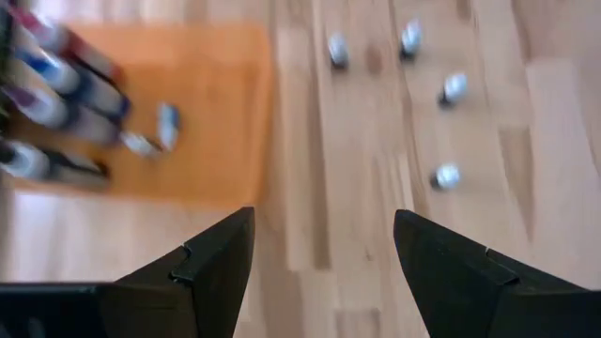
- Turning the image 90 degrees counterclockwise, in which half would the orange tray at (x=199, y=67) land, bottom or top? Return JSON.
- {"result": "bottom"}
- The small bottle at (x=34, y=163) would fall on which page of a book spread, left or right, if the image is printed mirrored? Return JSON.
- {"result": "right"}
